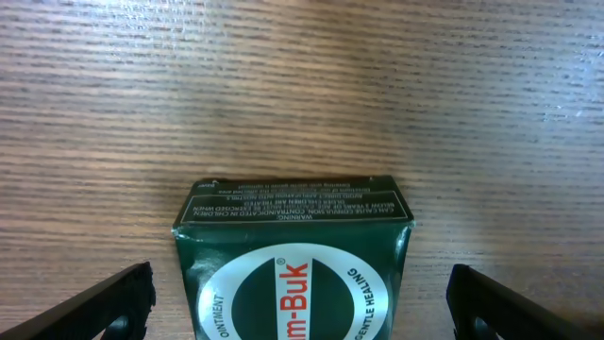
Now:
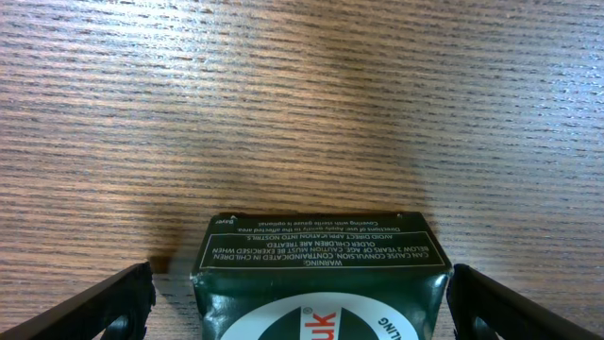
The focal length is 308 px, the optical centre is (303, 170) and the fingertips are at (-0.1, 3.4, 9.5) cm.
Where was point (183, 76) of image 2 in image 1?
[162, 45]
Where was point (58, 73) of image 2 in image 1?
[45, 44]
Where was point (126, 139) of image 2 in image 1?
[112, 108]
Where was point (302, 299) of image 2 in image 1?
[275, 250]
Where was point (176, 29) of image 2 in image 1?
[153, 0]
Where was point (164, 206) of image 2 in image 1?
[150, 173]
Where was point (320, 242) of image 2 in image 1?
[293, 200]
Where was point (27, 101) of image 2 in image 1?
[17, 72]
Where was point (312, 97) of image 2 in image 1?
[285, 65]
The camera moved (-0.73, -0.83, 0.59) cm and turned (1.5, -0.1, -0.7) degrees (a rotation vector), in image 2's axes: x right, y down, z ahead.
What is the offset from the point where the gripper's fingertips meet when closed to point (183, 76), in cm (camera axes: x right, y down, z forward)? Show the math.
In image 1: (162, 45)
Lens distortion: small
Without the rotation = (162, 45) rotated by (-1.5, 0.1, 0.7) degrees = (166, 53)
Parallax in y = 53 - 76 = -23 px
Pixels from centre = 53 - 170 = -117 px
Depth = (focal length × move down - pixels from centre × move ahead) / parallax = (308 × (-0.83) - (-117) × 0.59) / (-23) = (-255.64 - (-69.03)) / (-23) = -186.61 / (-23) = 8.1 cm
Right of the camera = (x - centre x) × depth / focal length = (183 - 303) × 8.1 / 308 = -3.2 cm
Down from the camera = (y - centre y) × depth / focal length = (76 - 170) × 8.1 / 308 = -2.5 cm
Offset = (right, down, depth) - fingertips = (-3.2, -2.5, 8.1) - (-0.1, 3.4, 9.5) = (-3.1, -5.9, -1.4) cm
Between the fingers? no
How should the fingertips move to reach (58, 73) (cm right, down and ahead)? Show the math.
In image 1: (45, 44)
Lens distortion: small
Without the rotation = (45, 44) rotated by (-1.5, 0.1, 0.7) degrees = (50, 50)
Parallax in y = 50 - 73 = -23 px
Pixels from centre = 50 - 170 = -120 px
Depth = (focal length × move down - pixels from centre × move ahead) / parallax = (308 × (-0.83) - (-120) × 0.59) / (-23) = (-255.64 - (-70.8)) / (-23) = -184.84 / (-23) = 8.0 cm
Right of the camera = (x - centre x) × depth / focal length = (58 - 303) × 8.0 / 308 = -6.4 cm
Down from the camera = (y - centre y) × depth / focal length = (73 - 170) × 8.0 / 308 = -2.5 cm
Offset = (right, down, depth) - fingertips = (-6.4, -2.5, 8.0) - (-0.1, 3.4, 9.5) = (-6.3, -5.9, -1.5) cm
Between the fingers? no
